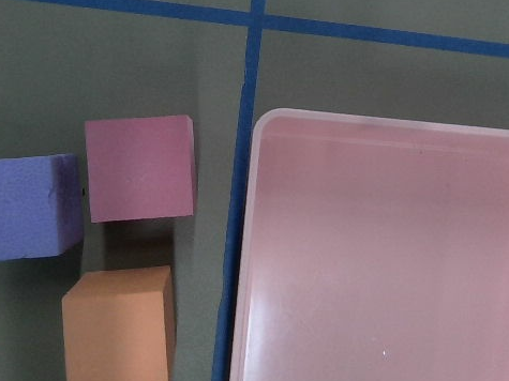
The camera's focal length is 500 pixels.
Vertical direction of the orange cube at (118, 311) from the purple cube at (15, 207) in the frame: down
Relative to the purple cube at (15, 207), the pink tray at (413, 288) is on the right in the image.
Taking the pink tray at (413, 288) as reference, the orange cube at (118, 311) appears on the left side in the photo.
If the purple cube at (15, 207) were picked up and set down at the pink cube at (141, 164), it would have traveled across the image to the right.
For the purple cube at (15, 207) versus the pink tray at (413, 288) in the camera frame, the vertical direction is up.
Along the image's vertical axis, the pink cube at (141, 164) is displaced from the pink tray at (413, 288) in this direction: up.
